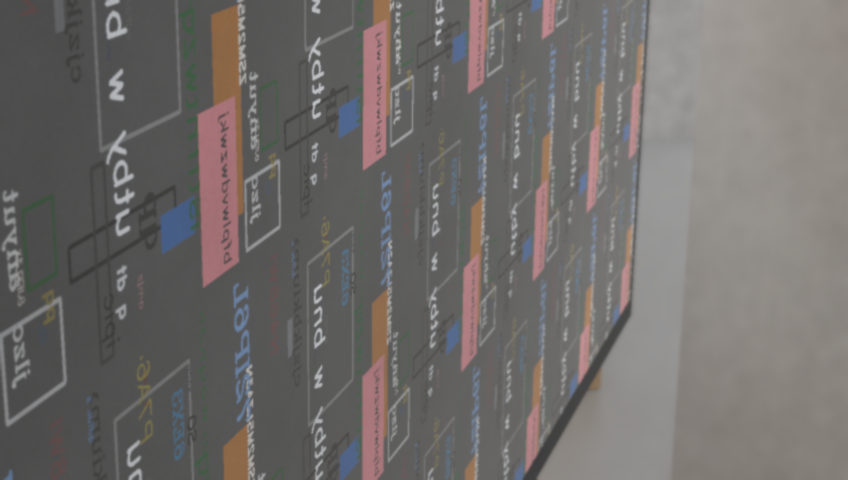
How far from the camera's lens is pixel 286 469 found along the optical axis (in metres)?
0.33

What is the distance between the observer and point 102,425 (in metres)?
0.25

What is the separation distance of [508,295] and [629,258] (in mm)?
214

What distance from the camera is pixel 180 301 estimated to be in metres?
0.27

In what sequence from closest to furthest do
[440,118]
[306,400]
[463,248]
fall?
[306,400] < [440,118] < [463,248]

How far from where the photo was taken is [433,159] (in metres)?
0.40

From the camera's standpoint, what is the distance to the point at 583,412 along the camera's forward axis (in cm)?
284.8

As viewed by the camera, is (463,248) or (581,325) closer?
(463,248)

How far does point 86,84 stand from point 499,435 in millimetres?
291

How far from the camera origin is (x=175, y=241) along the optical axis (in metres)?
0.26

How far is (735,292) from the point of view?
1.14 metres

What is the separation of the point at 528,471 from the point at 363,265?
0.693 feet

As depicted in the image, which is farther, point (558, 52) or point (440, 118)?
point (558, 52)

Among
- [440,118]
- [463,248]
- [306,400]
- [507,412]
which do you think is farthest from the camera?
[507,412]

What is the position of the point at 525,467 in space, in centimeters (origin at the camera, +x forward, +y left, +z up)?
(54.0, -3.5, -7.8)

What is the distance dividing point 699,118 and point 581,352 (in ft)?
1.99

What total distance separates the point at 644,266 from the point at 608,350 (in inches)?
116.99

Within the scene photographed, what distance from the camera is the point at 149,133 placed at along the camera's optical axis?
0.822ft

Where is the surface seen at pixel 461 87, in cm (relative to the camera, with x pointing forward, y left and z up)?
(41.5, -1.0, 4.0)

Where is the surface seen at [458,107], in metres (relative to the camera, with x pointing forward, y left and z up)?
(0.414, -0.009, 0.035)

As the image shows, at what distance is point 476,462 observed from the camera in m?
0.47

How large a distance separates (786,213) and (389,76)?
732 mm
